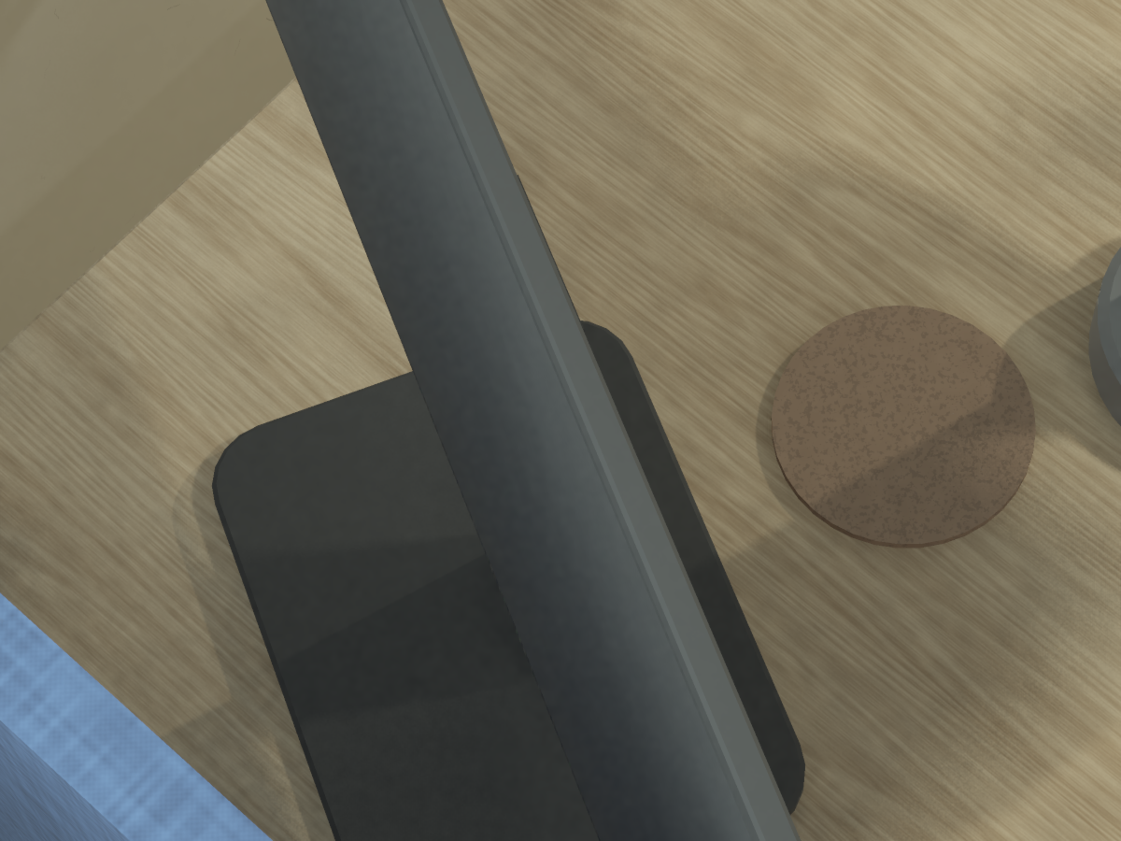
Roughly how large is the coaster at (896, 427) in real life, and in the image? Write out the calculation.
Real size ≈ 10.0 cm
Edges: (772, 427), (1035, 427)
Apparent size = 1035 − 772 = 263 px
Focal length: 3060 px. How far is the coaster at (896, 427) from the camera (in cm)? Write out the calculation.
Depth = focal length × real size ÷ apparent size = 3060 × 10.0 ÷ 263 = 116.3 cm
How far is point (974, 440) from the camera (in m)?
1.167
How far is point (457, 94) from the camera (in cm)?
71.7
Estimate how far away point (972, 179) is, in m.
1.219
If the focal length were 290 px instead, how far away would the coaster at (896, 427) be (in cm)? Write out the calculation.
Depth = focal length × real size ÷ apparent size = 290 × 10.0 ÷ 263 = 11.0 cm
